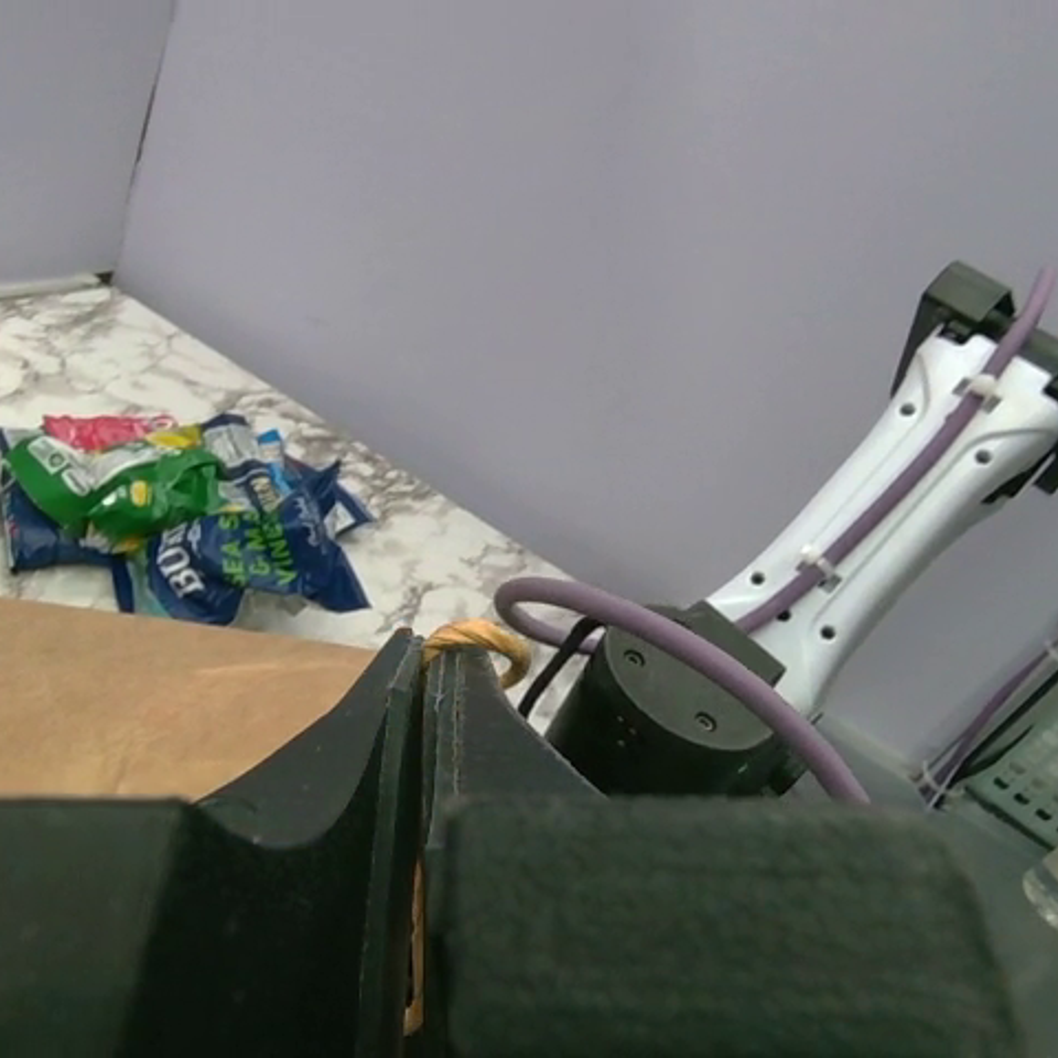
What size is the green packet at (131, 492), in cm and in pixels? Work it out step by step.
True span ≈ 12.3 cm
Edges: (27, 492), (219, 492)
Span in the image = 219 - 27 = 192 px
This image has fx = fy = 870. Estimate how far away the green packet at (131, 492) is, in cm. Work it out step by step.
Depth = focal length * true span / span in the image = 870 * 12.3 / 192 = 55.7 cm
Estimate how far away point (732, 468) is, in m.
0.813
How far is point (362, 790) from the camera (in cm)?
7.9
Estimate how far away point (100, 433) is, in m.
0.646
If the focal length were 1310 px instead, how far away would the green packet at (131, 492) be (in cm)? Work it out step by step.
Depth = focal length * true span / span in the image = 1310 * 12.3 / 192 = 83.9 cm
